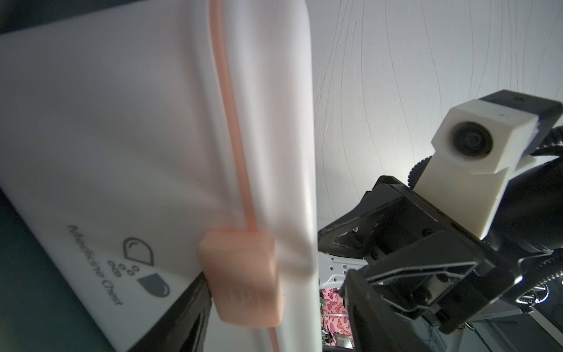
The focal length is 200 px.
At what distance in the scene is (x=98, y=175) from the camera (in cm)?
8.0

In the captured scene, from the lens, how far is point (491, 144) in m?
0.114

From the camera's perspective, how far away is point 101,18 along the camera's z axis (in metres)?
0.060

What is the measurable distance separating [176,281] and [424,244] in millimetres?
149

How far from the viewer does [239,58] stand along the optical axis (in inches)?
2.21

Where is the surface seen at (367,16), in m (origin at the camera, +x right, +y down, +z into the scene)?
(0.223, -0.362, 0.494)

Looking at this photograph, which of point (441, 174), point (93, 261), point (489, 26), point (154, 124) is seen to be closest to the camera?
point (154, 124)

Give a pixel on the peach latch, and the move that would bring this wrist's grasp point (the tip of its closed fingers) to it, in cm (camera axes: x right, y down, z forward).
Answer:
(243, 274), offset (-1.4, -1.2, -1.7)

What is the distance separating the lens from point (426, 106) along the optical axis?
1.763 ft

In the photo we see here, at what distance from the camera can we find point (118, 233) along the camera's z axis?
90 millimetres

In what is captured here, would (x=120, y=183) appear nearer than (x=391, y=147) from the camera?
Yes

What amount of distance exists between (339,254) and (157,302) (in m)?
0.133

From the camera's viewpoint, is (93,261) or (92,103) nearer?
(92,103)

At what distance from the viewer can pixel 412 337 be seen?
5.8cm

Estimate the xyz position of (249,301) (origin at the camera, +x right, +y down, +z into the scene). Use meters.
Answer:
(-0.012, 0.052, 0.084)

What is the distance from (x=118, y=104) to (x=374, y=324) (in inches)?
4.50

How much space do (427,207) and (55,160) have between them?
21.7 cm

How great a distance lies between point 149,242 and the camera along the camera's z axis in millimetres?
90
